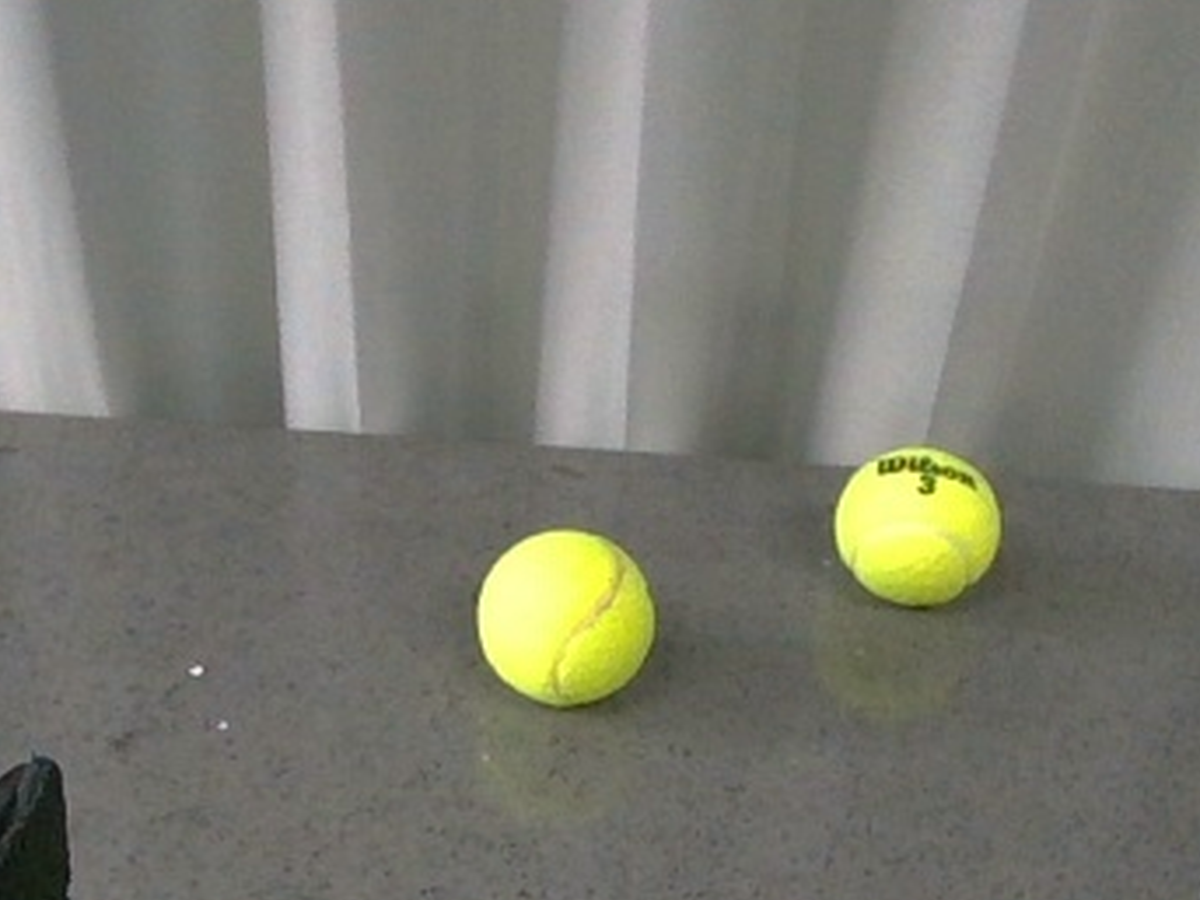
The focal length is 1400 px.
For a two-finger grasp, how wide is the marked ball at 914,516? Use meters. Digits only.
0.067
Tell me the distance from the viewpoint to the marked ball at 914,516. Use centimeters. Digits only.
58.7
